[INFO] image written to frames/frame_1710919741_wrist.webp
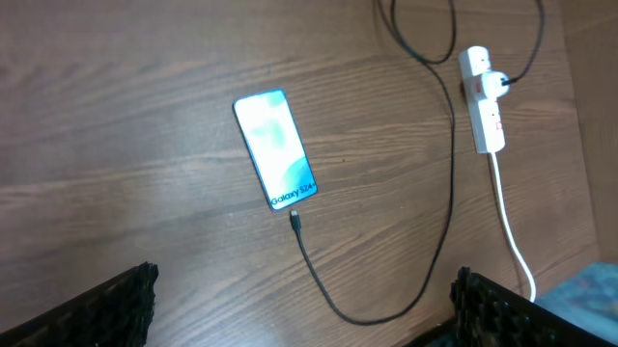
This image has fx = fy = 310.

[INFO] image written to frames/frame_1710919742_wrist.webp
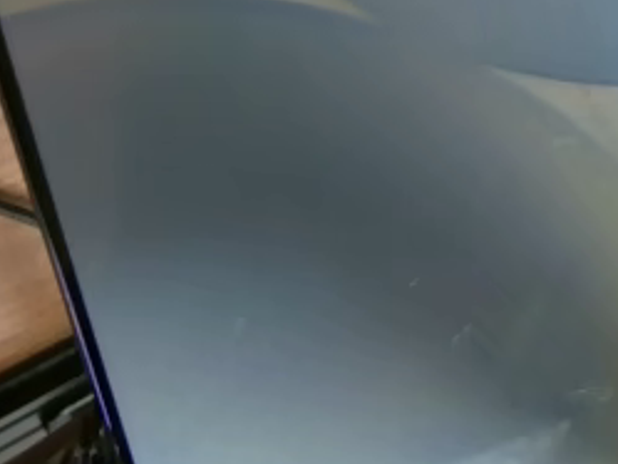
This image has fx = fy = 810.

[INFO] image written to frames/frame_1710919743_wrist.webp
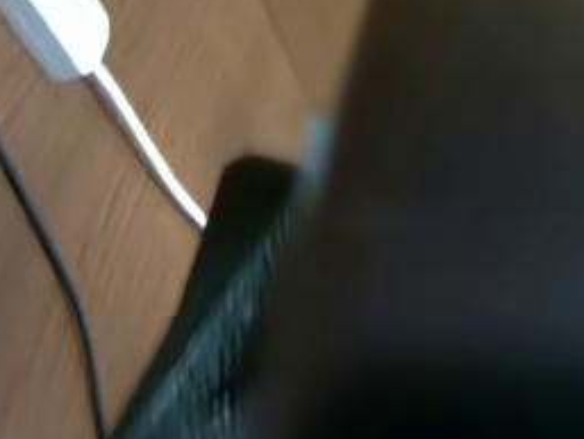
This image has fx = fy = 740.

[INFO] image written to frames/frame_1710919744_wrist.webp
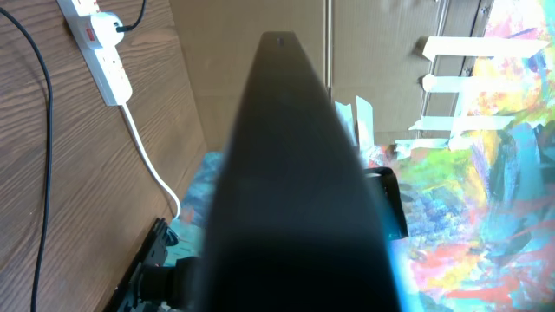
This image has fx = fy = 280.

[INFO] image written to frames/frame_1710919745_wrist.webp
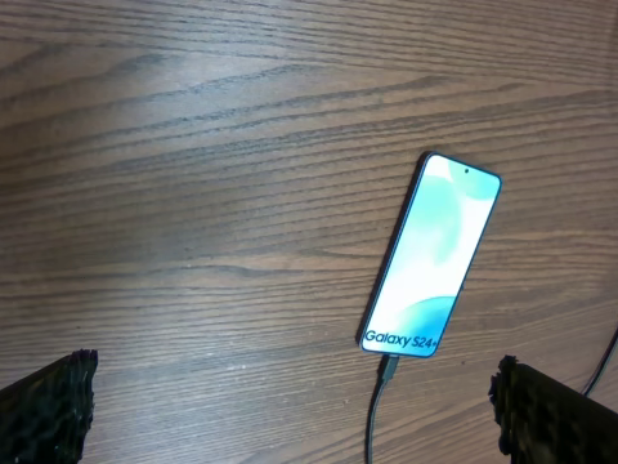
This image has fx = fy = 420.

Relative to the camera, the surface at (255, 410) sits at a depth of thirty-one centimetres.
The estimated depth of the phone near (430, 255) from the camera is thirty-two centimetres.
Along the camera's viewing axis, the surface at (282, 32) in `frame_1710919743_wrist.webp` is ninety-two centimetres out.
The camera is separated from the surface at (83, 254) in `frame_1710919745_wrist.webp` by twenty-four centimetres.
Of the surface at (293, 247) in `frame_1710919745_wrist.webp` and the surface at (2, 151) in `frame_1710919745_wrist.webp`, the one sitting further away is the surface at (293, 247) in `frame_1710919745_wrist.webp`.
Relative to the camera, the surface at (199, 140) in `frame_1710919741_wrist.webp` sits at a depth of forty centimetres.
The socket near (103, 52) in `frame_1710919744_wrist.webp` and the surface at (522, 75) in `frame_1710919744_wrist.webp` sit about one hundred nine centimetres from each other.
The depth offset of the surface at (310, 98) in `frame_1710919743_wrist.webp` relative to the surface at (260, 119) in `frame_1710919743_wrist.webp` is seventeen centimetres.
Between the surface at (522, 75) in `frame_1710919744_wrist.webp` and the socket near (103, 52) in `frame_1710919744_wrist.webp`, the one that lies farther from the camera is the surface at (522, 75) in `frame_1710919744_wrist.webp`.
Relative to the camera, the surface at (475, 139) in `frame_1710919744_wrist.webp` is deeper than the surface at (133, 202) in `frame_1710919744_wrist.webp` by thirty-eight centimetres.
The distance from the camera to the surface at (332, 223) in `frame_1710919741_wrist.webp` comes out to forty-eight centimetres.
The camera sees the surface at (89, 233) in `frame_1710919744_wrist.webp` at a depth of forty-five centimetres.
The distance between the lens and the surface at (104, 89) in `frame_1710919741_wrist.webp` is thirty-six centimetres.
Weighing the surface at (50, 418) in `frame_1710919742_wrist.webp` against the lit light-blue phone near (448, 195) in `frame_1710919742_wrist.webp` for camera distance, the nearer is the lit light-blue phone near (448, 195) in `frame_1710919742_wrist.webp`.
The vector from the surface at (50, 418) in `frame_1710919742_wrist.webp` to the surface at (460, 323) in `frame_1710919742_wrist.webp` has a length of thirty-four centimetres.
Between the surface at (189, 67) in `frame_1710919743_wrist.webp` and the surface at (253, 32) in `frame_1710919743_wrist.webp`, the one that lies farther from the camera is the surface at (253, 32) in `frame_1710919743_wrist.webp`.
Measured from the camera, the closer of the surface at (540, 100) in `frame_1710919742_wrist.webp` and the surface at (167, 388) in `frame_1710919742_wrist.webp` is the surface at (540, 100) in `frame_1710919742_wrist.webp`.
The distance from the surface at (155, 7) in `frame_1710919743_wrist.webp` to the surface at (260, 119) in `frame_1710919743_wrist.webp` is twenty centimetres.
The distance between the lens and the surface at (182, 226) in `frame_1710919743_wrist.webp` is sixty-three centimetres.
